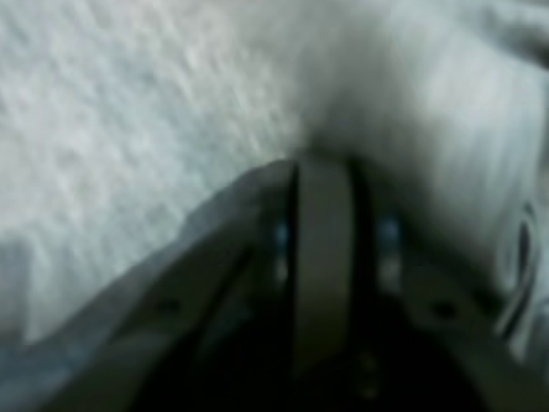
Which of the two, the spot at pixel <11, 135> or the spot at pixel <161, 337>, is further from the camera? The spot at pixel <11, 135>
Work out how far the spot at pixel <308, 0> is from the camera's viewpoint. Approx. 119 millimeters
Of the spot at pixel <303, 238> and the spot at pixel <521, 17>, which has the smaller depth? The spot at pixel <303, 238>
